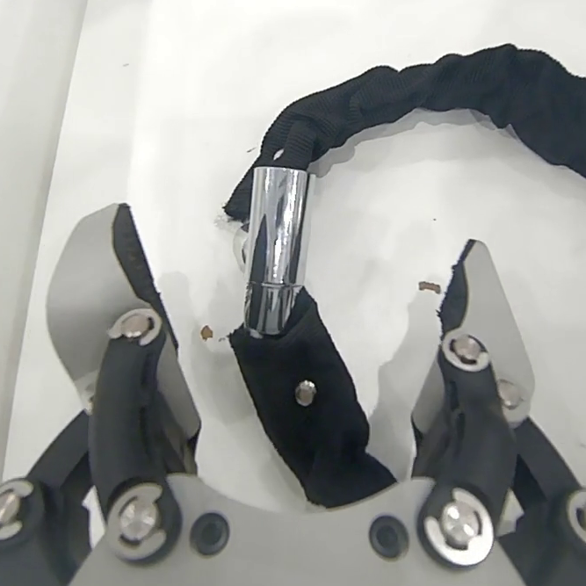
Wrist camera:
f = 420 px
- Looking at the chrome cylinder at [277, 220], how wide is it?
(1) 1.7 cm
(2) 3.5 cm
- (1) 1.7 cm
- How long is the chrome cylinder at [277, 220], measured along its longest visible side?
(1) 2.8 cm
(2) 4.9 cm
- (2) 4.9 cm
